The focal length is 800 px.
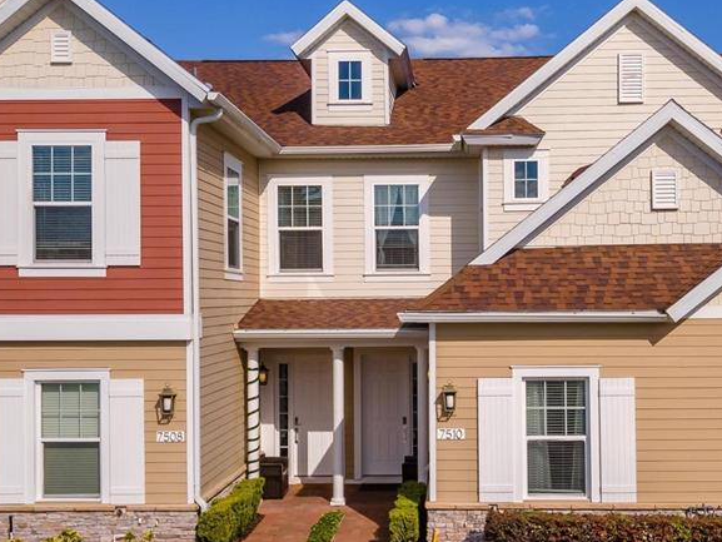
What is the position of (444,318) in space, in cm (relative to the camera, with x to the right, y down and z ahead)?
(127, 72, 1192)

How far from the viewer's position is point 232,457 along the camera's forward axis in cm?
1471

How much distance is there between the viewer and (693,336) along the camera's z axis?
11.5 metres

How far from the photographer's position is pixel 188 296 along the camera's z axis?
12.7 m

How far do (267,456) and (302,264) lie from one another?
407 cm

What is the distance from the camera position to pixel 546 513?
11.4 meters

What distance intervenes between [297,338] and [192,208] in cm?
363

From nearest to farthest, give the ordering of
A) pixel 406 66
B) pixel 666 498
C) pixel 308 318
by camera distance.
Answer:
pixel 666 498
pixel 308 318
pixel 406 66

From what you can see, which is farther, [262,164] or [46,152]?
[262,164]

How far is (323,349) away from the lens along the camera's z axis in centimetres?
1688

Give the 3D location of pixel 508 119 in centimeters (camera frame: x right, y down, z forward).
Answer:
(301, -306, 1607)

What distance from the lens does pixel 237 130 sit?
14401 millimetres

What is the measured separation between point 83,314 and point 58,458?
2.30 metres

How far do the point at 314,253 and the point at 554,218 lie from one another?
18.3 ft

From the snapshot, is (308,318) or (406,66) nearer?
(308,318)

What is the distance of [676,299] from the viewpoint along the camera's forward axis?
11.6 meters

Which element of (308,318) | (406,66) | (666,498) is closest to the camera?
(666,498)

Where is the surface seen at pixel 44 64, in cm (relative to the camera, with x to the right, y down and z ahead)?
(-486, -318, 1292)

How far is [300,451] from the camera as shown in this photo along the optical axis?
16.9 meters

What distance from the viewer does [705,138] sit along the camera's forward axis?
12647 millimetres

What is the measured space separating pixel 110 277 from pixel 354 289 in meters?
5.52

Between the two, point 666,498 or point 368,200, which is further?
point 368,200

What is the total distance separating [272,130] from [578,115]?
21.1ft
